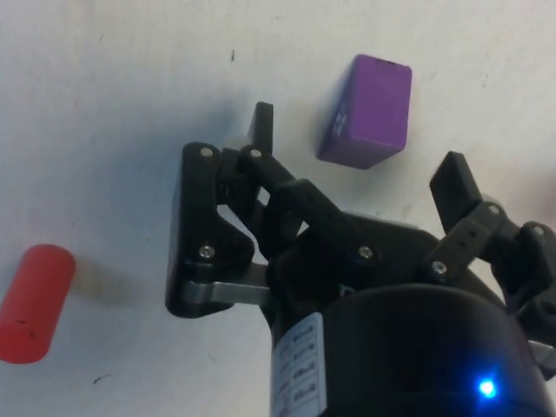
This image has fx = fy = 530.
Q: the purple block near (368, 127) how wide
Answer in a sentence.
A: The purple block near (368, 127) measures 0.033 m across.
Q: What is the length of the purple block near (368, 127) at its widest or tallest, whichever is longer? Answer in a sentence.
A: The maximum extent of the purple block near (368, 127) is roughly 0.055 m.
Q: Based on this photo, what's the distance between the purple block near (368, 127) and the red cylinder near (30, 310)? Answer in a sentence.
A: From the purple block near (368, 127) to the red cylinder near (30, 310) it is 0.182 m.
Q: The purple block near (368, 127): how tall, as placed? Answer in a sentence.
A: In this pose, the height of the purple block near (368, 127) is 0.030 m.
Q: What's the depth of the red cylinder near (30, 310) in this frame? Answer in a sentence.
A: In camera coordinates, the red cylinder near (30, 310) has a depth of 0.255 m.
